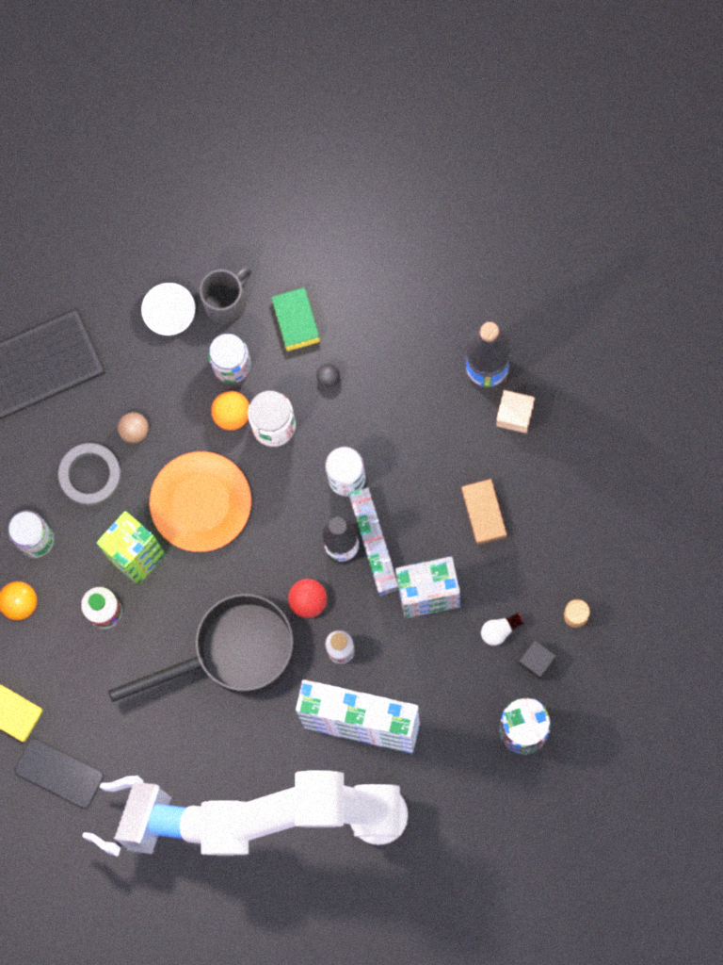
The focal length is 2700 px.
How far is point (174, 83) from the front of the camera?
5025 millimetres

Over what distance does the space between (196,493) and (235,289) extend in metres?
0.384

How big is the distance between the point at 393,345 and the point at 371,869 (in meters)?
0.945

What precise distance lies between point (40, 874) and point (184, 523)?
67.2 centimetres

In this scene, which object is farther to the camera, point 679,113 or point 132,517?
point 679,113

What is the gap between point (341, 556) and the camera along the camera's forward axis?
475.4 centimetres

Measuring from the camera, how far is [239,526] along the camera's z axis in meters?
4.847

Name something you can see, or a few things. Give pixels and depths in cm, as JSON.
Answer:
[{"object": "can", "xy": [30, 533], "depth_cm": 474.6}, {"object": "cube", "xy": [537, 660], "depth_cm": 475.2}]

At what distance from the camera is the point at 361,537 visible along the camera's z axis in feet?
15.878

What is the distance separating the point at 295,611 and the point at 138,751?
0.373 m

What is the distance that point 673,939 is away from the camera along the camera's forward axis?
4698mm

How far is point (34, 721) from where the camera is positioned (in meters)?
4.779

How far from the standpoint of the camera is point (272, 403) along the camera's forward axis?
477.3cm

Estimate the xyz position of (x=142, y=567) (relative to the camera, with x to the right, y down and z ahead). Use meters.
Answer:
(-0.386, 0.150, 4.767)

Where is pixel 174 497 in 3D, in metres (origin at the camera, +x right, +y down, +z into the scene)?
(-0.337, 0.026, 4.871)

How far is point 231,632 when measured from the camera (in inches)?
189.79
